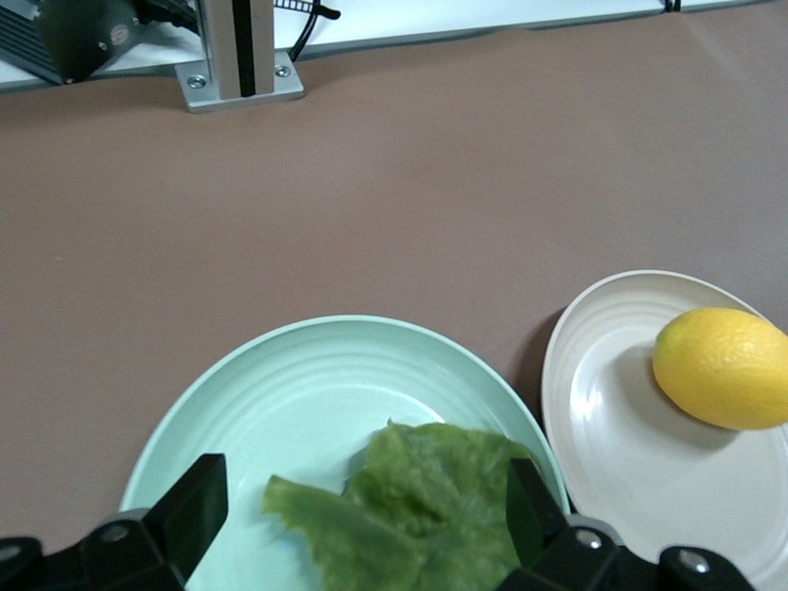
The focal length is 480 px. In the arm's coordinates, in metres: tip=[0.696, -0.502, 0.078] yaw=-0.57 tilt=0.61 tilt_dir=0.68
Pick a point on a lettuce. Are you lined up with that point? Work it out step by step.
Lettuce: at (416, 522)
Going straight down, the gripper lands at: (347, 498)
Offset right in the image ~ 0.033 m
Offset up in the image ~ -0.010 m
Image right, in the arm's axes = (cos(yaw), sin(yaw)) = (cos(-0.57), sin(-0.57)) = (0.842, -0.540)
Image up, in the arm's axes = (-sin(yaw), cos(yaw)) = (0.540, 0.842)
Move = offset right * image right + offset up * image up = 0.033 * (0.842, -0.540) + (-0.010) * (0.540, 0.842) = (0.022, -0.026) m
Goal = tip + move = (0.696, -0.502) + (0.022, -0.026) = (0.718, -0.528) m
Length of the move = sqrt(0.022**2 + (-0.026)**2) = 0.034 m
Lined up (within 0.02 m)? 0.034 >= 0.02, so no
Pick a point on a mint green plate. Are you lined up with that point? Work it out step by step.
Mint green plate: at (297, 400)
Going straight down, the gripper lands at: (347, 498)
Offset right in the image ~ -0.026 m
Offset up in the image ~ 0.048 m
Image right, in the arm's axes = (cos(yaw), sin(yaw)) = (cos(-0.57), sin(-0.57)) = (0.842, -0.540)
Image up, in the arm's axes = (-sin(yaw), cos(yaw)) = (0.540, 0.842)
Move = offset right * image right + offset up * image up = -0.026 * (0.842, -0.540) + 0.048 * (0.540, 0.842) = (0.004, 0.054) m
Goal = tip + move = (0.696, -0.502) + (0.004, 0.054) = (0.700, -0.448) m
Length of the move = sqrt(0.004**2 + 0.054**2) = 0.054 m
Lined up (within 0.02 m)? 0.054 >= 0.02, so no
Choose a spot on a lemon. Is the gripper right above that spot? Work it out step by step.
Lemon: at (720, 357)
Going straight down, the gripper lands at: (347, 498)
Offset right in the image ~ 0.187 m
Offset up in the image ~ 0.064 m
Image right, in the arm's axes = (cos(yaw), sin(yaw)) = (cos(-0.57), sin(-0.57)) = (0.842, -0.540)
Image up, in the arm's axes = (-sin(yaw), cos(yaw)) = (0.540, 0.842)
Move = offset right * image right + offset up * image up = 0.187 * (0.842, -0.540) + 0.064 * (0.540, 0.842) = (0.192, -0.047) m
Goal = tip + move = (0.696, -0.502) + (0.192, -0.047) = (0.888, -0.549) m
Length of the move = sqrt(0.192**2 + (-0.047)**2) = 0.198 m
Lined up (within 0.02 m)? 0.198 >= 0.02, so no
